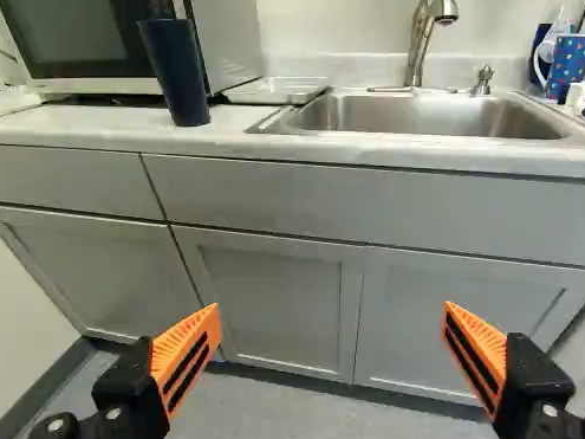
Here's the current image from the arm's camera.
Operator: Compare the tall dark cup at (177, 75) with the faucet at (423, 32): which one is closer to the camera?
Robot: tall dark cup
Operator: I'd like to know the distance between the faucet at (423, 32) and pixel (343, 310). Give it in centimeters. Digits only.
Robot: 73.4
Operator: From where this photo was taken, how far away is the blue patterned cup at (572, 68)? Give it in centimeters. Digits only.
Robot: 63.0
